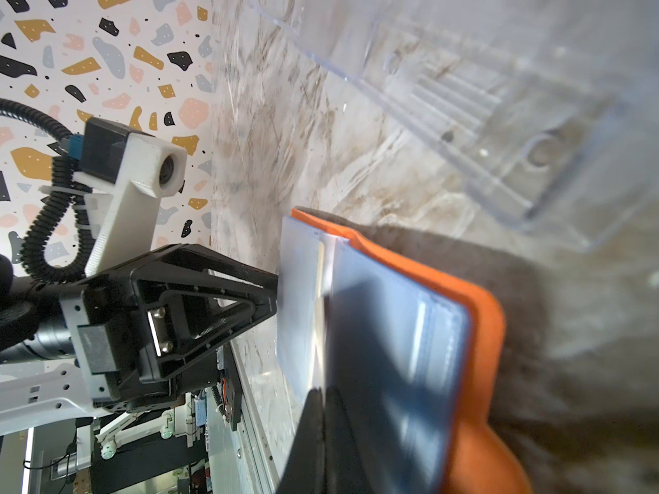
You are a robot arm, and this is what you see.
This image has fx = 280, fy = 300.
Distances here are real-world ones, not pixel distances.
As the crow flies, the spot at column 529, row 241 to the spot at column 191, row 57 is 69 centimeters.
The distance between the lens and the spot at column 3, row 17 is 44 centimeters.
A string stretched from the spot at column 3, row 17 to the spot at column 105, row 168 would measure 57 centimeters.
